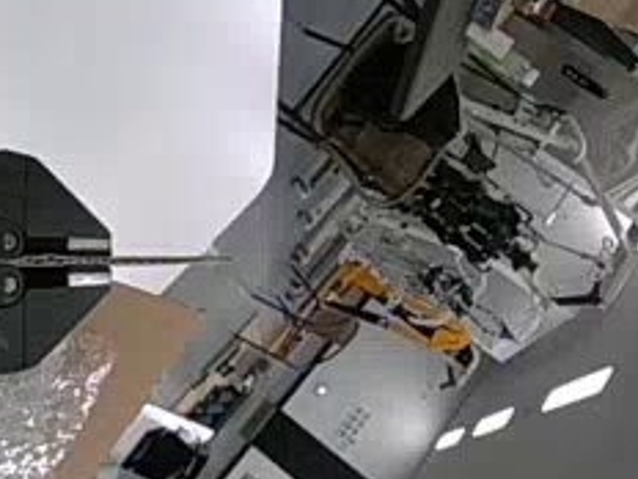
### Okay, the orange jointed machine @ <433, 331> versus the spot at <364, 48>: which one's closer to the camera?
The spot at <364, 48>

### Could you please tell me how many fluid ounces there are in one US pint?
There are 16 US fluid ounces in one US pint.

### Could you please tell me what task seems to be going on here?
Unclear; possibly unpacking or handling packaging

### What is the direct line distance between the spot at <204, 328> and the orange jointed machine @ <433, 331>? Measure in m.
3.27 meters

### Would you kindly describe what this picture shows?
A tilted view of a cluttered workshop or lab shows a dark gripper at the left edge, a large white surface, brown and clear packing material, an orange robot arm, chairs and bright ceiling lights.

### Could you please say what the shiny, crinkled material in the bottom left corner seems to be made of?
It seems to be made of clear plastic.

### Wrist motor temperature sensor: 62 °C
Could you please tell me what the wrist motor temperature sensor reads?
62 °C

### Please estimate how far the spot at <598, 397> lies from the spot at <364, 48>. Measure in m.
4.33 meters

